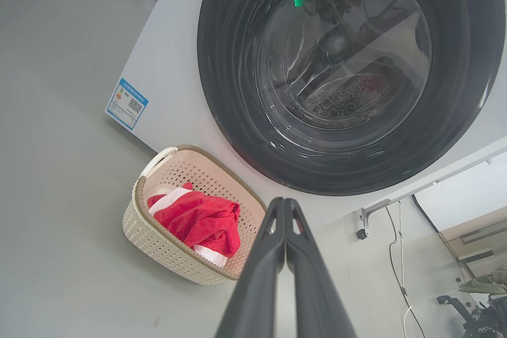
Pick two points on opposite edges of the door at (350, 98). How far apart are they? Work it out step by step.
Actual size ~ 44.1 cm
Opposite edges: (205, 98), (487, 98)
Size in the image = 487 - 205 = 282 px
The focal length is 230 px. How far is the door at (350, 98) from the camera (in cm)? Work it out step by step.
Depth = focal length * actual size / size in the image = 230 * 44.1 / 282 = 36.0 cm
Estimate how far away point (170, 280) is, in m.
0.434
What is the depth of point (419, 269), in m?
1.750
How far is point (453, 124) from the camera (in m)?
0.362
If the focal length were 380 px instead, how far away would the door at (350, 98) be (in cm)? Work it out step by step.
Depth = focal length * actual size / size in the image = 380 * 44.1 / 282 = 59.4 cm
